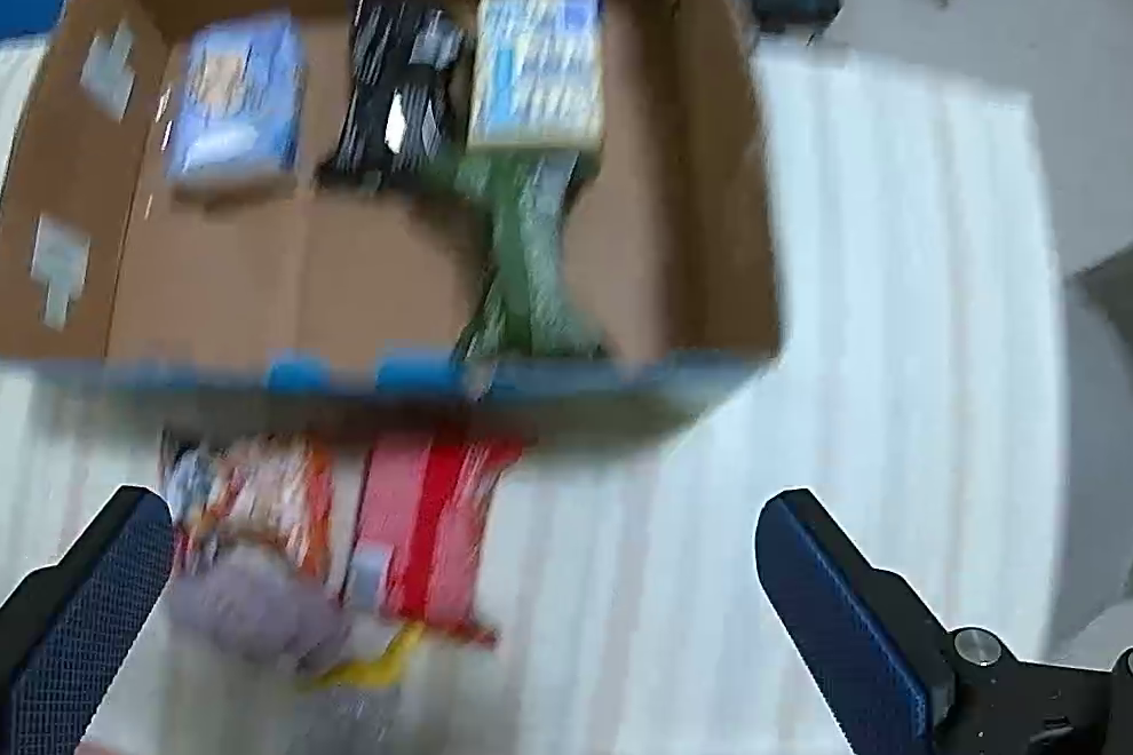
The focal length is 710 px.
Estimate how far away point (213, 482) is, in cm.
29.7
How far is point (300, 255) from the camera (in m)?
0.350
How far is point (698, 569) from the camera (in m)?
0.291
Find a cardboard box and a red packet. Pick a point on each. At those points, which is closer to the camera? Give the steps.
Cardboard box: pixel (285, 307), depth ≈ 34.1 cm
Red packet: pixel (425, 498), depth ≈ 29.5 cm
Compare the depths: 29.5 < 34.1
Closer to the camera: red packet
